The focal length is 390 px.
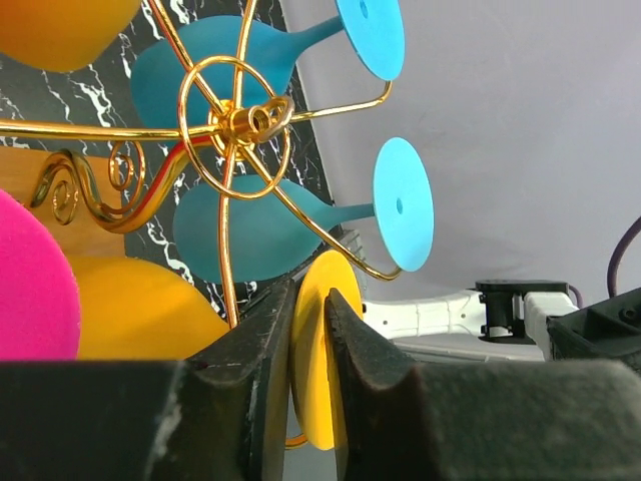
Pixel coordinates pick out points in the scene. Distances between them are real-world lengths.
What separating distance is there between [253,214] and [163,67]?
0.366ft

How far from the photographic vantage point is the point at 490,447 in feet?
0.095

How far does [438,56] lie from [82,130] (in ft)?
2.099

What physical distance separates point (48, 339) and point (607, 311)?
0.256 m

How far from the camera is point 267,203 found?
250mm

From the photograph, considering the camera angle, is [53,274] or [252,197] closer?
[53,274]

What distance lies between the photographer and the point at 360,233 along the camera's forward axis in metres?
0.862

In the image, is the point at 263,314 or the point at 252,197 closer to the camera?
the point at 263,314

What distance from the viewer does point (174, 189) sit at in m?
0.497

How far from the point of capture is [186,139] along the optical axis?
0.134 m

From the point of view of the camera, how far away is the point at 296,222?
0.820ft

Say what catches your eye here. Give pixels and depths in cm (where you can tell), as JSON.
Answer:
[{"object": "rack hub", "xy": [240, 120], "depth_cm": 14.6}, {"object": "bowl", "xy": [140, 311]}]

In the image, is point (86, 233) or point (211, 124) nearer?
point (211, 124)

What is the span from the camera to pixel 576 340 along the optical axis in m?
0.199

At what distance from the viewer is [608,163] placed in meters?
0.558

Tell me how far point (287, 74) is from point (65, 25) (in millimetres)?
122

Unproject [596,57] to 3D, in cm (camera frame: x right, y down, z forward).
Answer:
(37.8, -24.8, 51.6)

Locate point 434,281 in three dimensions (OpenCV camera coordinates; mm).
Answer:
(245, 77, 794)
